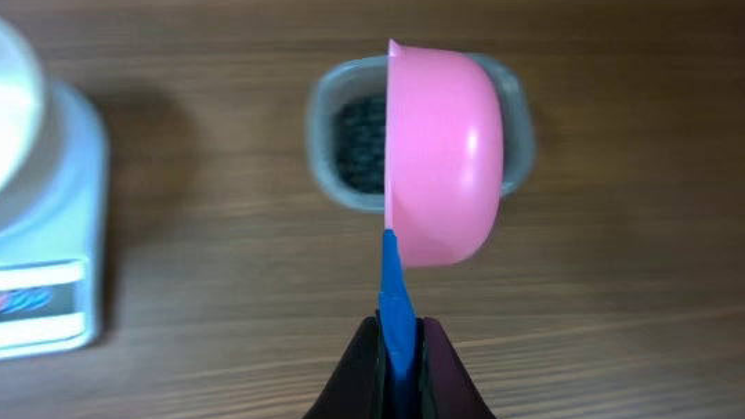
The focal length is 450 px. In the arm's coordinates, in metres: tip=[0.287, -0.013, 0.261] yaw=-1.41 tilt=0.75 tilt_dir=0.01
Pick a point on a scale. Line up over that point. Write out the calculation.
Scale: at (33, 257)
Spot straight below the gripper: (353, 323)
Error right in the picture ≈ -0.233 m
Error up in the picture ≈ 0.043 m
Picture right, in the arm's axes = (cos(yaw), sin(yaw)) = (cos(-1.41), sin(-1.41)) = (0.160, -0.987)
Picture up, in the arm's axes = (-sin(yaw), cos(yaw)) = (0.987, 0.160)
Move = error right × picture right + error up × picture up = -0.233 × (0.160, -0.987) + 0.043 × (0.987, 0.160) = (0.005, 0.237) m
Goal = tip + move = (0.287, -0.013) + (0.005, 0.237) = (0.292, 0.224) m
Length of the move = √(0.005² + 0.237²) = 0.237 m
Lined up before moving (within 0.02 m)? 0.237 ≥ 0.02, so no
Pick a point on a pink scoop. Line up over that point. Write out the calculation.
Pink scoop: at (444, 145)
Spot straight below the gripper: (353, 323)
Error right in the picture ≈ 0.010 m
Error up in the picture ≈ 0.045 m
Picture right, in the arm's axes = (cos(yaw), sin(yaw)) = (cos(-1.41), sin(-1.41)) = (0.160, -0.987)
Picture up, in the arm's axes = (-sin(yaw), cos(yaw)) = (0.987, 0.160)
Move = error right × picture right + error up × picture up = 0.010 × (0.160, -0.987) + 0.045 × (0.987, 0.160) = (0.046, -0.003) m
Goal = tip + move = (0.287, -0.013) + (0.046, -0.003) = (0.333, -0.016) m
Length of the move = √(0.046² + (-0.003)²) = 0.046 m
Lined up before moving (within 0.02 m)? 0.046 ≥ 0.02, so no
